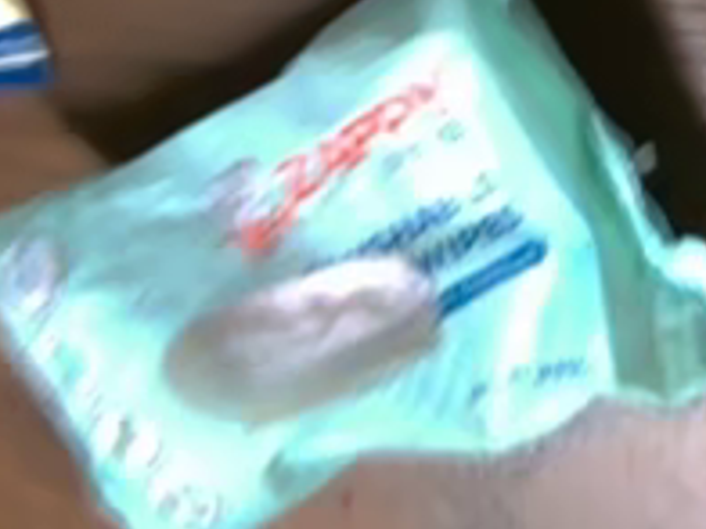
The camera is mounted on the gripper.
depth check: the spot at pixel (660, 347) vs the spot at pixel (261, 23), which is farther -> the spot at pixel (261, 23)
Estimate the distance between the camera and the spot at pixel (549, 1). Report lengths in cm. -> 17.9 cm
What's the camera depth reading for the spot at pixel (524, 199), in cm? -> 15.5 cm
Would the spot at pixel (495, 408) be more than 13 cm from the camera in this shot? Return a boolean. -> true
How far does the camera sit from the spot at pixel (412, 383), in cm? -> 16.8 cm
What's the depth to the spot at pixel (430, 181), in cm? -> 15.8 cm
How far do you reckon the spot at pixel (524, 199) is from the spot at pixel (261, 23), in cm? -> 6.8 cm
